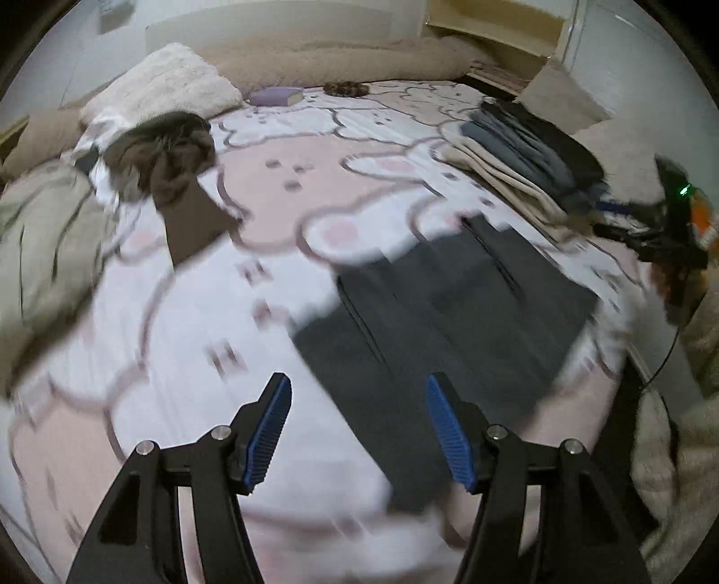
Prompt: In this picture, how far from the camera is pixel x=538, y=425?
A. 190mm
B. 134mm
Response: A. 190mm

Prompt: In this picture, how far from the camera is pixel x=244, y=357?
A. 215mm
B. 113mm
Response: A. 215mm

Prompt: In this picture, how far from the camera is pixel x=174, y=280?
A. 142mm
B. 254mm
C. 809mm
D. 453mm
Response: B. 254mm

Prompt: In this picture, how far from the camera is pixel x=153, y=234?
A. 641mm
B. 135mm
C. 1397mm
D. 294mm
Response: D. 294mm

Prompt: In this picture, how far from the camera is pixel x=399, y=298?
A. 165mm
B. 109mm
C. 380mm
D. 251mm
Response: D. 251mm

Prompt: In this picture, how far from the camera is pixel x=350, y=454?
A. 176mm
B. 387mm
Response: A. 176mm

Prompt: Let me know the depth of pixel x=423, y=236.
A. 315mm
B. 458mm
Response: A. 315mm

